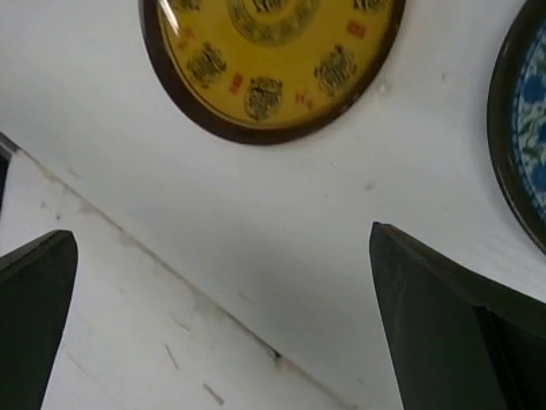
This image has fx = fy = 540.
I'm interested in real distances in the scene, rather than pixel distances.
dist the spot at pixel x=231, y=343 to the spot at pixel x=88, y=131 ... 0.169 metres
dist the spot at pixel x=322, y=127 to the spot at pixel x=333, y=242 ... 0.059 metres
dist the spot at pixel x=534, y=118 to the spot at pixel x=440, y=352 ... 0.141 metres
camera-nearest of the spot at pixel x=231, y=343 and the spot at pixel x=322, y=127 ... The spot at pixel x=322, y=127
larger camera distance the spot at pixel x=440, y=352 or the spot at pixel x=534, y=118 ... The spot at pixel x=534, y=118
